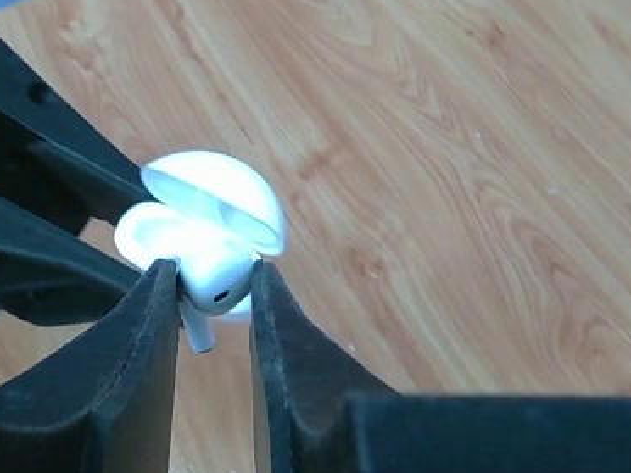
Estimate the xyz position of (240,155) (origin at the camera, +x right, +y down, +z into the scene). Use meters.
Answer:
(-0.058, -0.062, 0.494)

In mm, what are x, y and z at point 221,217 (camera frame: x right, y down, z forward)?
(-27, -5, 187)

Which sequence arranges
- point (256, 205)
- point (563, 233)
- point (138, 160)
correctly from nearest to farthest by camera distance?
1. point (256, 205)
2. point (563, 233)
3. point (138, 160)

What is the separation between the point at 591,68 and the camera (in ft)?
1.67

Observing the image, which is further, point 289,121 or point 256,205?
point 289,121

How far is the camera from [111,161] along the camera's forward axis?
0.684 ft

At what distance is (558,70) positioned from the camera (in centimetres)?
51.1

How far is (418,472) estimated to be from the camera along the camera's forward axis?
0.109 ft

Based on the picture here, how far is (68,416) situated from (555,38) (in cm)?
53.5

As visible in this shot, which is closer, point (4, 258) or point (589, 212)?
point (4, 258)

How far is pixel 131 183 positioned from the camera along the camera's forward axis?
0.679 ft

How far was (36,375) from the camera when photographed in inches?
3.23

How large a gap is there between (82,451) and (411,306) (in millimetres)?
388

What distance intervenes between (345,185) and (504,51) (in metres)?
0.17

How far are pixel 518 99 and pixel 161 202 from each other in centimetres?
37.5

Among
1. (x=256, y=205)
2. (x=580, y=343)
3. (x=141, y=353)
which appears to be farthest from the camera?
(x=580, y=343)

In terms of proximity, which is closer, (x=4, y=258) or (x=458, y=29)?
(x=4, y=258)

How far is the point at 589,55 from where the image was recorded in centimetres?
51.6

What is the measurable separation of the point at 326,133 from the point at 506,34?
16.9 cm

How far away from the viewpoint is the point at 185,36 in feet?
1.83

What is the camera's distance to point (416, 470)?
0.03 meters

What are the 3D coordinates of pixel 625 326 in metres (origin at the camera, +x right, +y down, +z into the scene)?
(0.182, 0.052, 0.415)

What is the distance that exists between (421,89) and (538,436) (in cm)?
49.8
